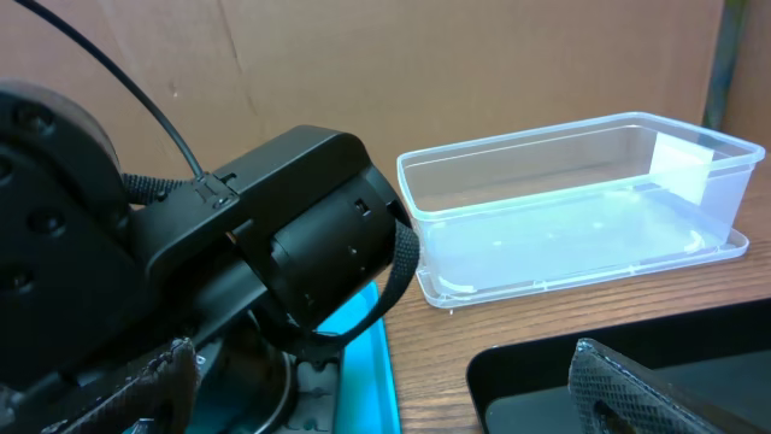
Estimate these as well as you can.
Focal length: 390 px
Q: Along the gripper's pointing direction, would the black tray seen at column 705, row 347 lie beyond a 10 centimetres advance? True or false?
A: true
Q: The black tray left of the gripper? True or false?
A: false
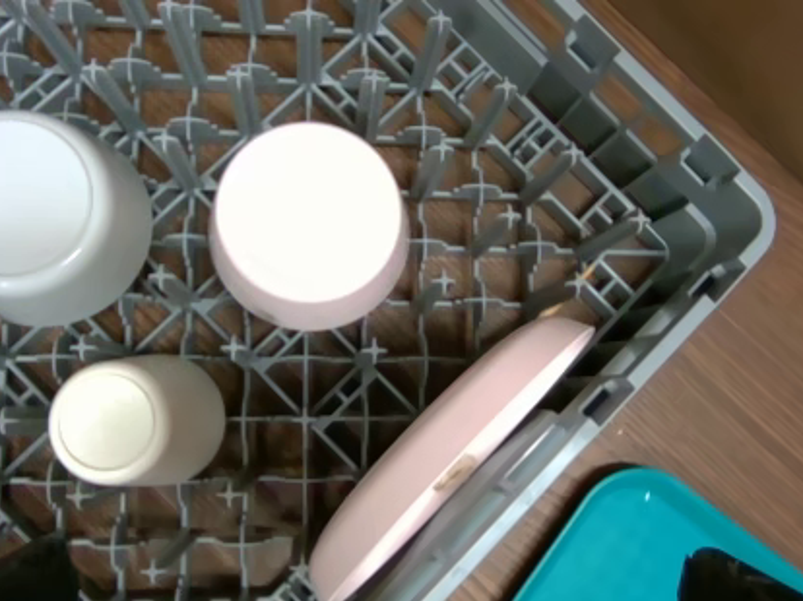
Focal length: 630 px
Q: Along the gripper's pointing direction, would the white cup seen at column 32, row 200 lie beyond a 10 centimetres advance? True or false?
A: true
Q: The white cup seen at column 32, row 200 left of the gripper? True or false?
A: true
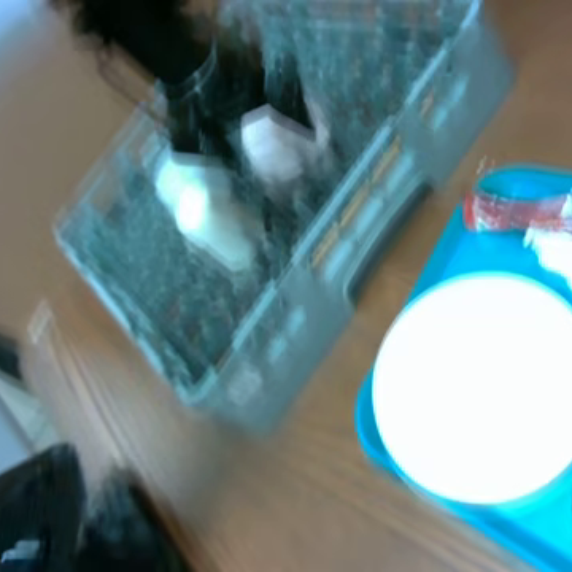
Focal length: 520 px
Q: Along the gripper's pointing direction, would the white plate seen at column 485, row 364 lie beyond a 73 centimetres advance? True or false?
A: false
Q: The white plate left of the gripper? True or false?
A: false
